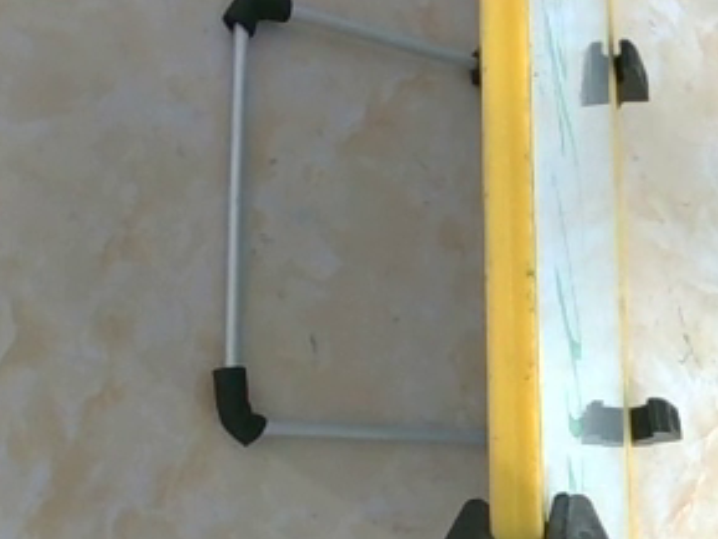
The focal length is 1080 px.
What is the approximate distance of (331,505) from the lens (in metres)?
0.362

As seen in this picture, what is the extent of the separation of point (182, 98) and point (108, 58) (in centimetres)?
2.6

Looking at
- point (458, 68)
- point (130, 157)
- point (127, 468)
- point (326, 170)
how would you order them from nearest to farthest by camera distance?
point (127, 468), point (130, 157), point (326, 170), point (458, 68)

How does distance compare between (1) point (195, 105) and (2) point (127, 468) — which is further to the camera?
(1) point (195, 105)

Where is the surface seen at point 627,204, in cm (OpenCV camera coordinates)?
(11.5, -2.8, 45.3)

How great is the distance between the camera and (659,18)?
492 millimetres

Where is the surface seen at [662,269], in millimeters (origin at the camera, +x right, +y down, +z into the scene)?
(131, 0, 452)

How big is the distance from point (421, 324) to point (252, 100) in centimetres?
9.8

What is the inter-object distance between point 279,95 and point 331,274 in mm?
66

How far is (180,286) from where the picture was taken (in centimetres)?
36.2

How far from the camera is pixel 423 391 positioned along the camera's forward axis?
38.8 centimetres

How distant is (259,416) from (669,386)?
18.1 centimetres

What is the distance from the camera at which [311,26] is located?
0.410 metres

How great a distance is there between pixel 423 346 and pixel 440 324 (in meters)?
0.011

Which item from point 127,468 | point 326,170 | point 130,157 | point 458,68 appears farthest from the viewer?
point 458,68

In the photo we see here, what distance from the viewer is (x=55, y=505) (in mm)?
327

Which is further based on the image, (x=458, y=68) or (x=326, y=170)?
(x=458, y=68)

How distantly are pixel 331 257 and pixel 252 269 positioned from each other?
3.0cm

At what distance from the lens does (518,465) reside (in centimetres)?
12.7

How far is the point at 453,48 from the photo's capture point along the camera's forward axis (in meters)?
0.433

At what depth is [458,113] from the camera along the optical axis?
42.7cm

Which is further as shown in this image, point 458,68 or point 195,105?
point 458,68

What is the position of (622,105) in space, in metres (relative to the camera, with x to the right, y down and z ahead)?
(0.115, -0.071, 0.464)
